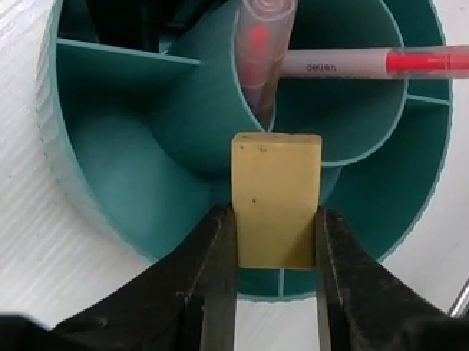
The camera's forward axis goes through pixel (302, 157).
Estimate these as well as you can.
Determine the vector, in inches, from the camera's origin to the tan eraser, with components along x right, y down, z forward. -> -0.2, 0.3, 5.5
